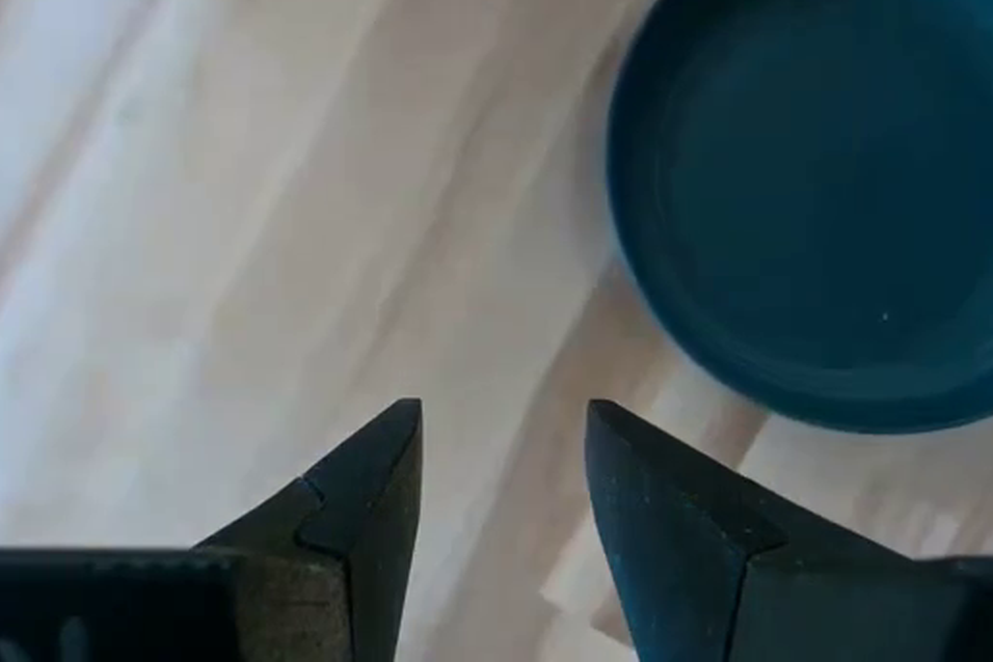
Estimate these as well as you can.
From the tips of the fingers, how far is it to the dark plate at (839, 114)?
8.8 inches.
